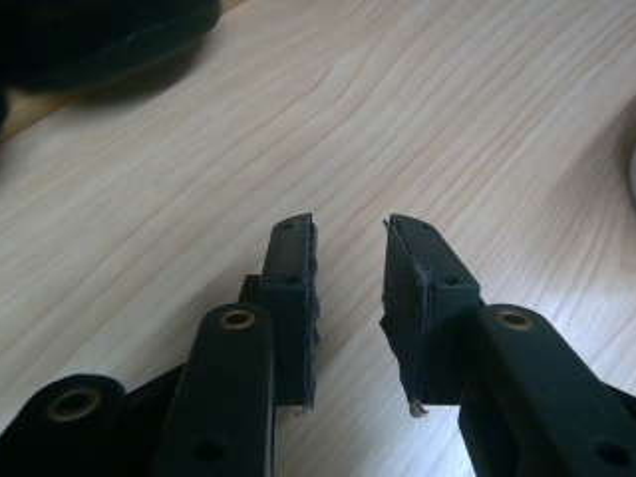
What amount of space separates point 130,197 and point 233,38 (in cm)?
8.1

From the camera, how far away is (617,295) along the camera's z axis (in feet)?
0.465

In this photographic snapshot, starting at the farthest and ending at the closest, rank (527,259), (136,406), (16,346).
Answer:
(527,259) > (16,346) > (136,406)

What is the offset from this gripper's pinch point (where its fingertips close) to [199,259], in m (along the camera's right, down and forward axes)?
(-0.045, -0.001, 0.021)

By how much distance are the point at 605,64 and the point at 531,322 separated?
6.89 inches

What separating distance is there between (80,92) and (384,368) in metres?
0.145

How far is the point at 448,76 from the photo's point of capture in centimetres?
17.7

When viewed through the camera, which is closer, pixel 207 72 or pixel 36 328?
pixel 36 328

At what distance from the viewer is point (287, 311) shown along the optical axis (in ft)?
0.238

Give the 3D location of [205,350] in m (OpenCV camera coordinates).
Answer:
(-0.016, 0.016, 0.062)

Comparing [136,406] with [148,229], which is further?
[148,229]

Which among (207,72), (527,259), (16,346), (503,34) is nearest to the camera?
(16,346)

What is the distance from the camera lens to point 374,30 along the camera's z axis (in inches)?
7.29

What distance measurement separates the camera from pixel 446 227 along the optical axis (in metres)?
0.147

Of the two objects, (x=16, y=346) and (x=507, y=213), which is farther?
(x=507, y=213)

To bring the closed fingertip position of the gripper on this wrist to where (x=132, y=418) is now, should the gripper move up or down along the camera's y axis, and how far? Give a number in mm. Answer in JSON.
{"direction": "down", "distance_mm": 17}

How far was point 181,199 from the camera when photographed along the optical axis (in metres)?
0.143

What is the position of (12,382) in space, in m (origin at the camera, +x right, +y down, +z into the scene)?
(-0.083, 0.039, 0.115)

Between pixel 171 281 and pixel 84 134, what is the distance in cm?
6.6

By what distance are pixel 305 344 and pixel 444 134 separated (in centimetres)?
11.9

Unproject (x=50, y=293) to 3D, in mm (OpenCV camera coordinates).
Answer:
(-80, 16, 126)

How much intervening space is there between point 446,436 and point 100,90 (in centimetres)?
16.5

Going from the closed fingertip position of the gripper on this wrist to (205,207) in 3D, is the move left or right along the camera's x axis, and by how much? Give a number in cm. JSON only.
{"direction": "left", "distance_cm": 4.5}

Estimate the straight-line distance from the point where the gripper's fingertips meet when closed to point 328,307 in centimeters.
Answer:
2.3

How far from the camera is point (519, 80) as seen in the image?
180 mm

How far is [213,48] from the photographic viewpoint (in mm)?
173

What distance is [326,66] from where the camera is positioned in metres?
0.174
